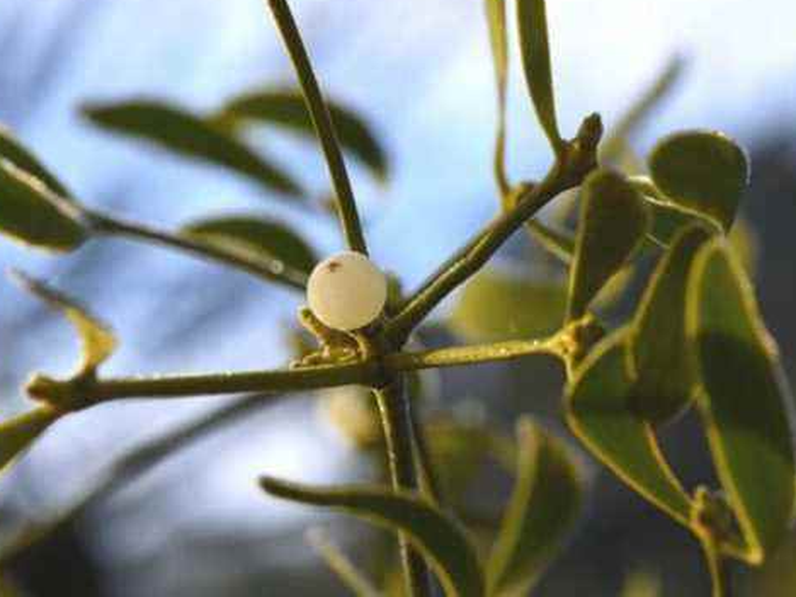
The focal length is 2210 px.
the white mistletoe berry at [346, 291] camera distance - 24.1 centimetres
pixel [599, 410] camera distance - 22.7 centimetres
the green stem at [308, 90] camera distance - 24.4 centimetres
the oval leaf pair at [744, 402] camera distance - 21.4 centimetres
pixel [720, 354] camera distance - 21.2 centimetres
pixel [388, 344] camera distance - 24.2 centimetres
